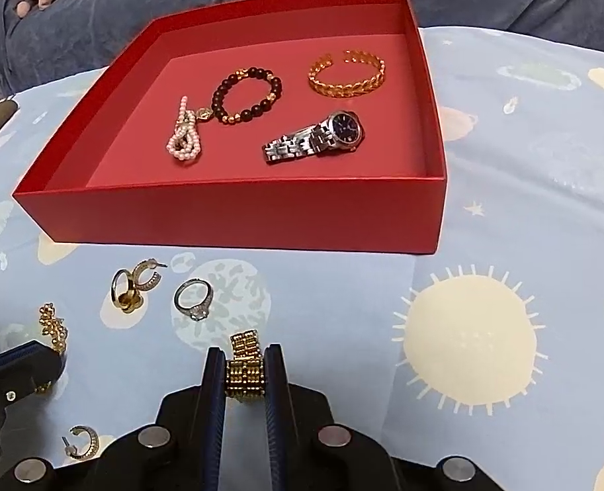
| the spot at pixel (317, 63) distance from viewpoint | 30cm. |
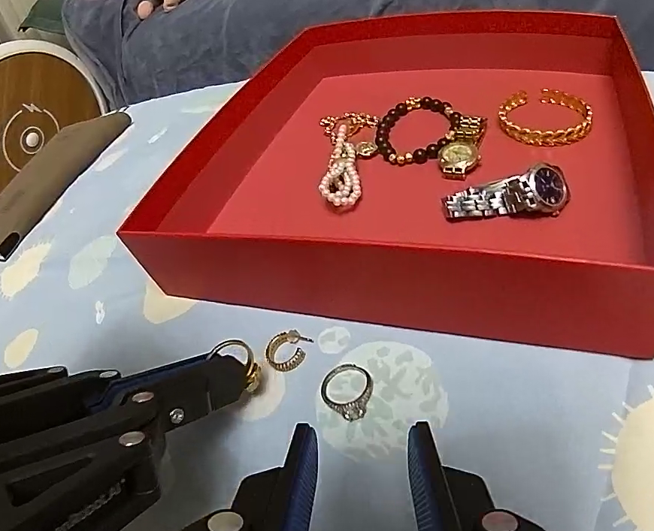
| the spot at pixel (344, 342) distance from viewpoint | 19cm. |
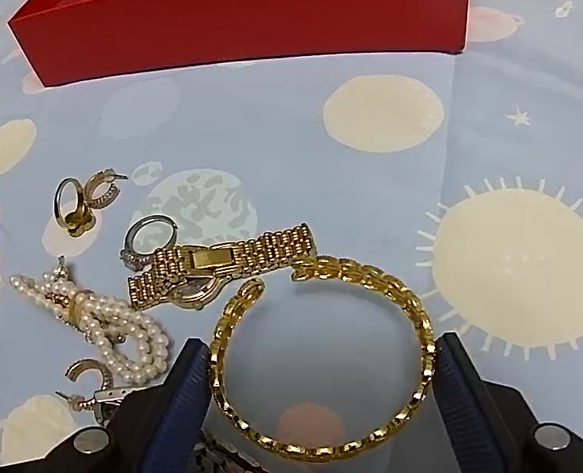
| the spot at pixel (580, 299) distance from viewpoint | 13cm. |
